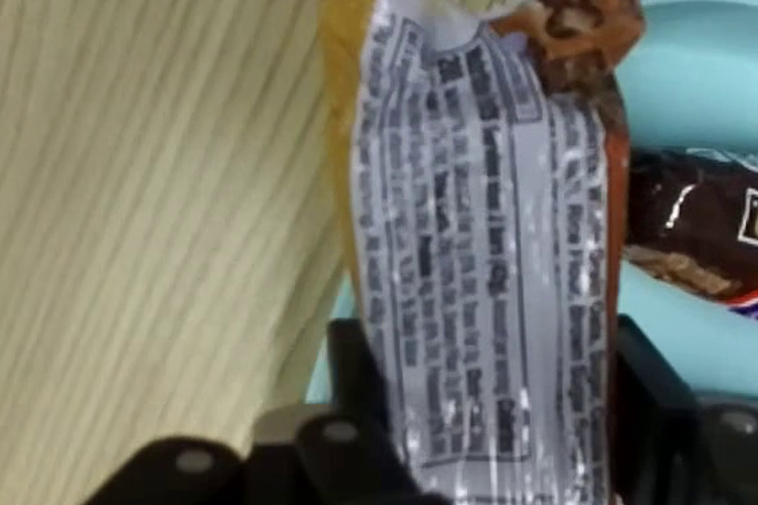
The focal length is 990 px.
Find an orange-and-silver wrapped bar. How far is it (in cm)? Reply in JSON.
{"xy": [485, 190], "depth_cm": 14.4}
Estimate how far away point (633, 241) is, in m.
0.212
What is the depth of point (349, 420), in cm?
12.8
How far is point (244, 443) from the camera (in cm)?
24.8
